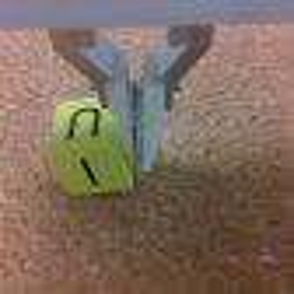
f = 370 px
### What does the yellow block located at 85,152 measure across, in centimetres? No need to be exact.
3 cm

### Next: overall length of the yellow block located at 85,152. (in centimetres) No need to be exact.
4 cm

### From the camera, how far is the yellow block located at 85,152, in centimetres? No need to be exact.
16 cm

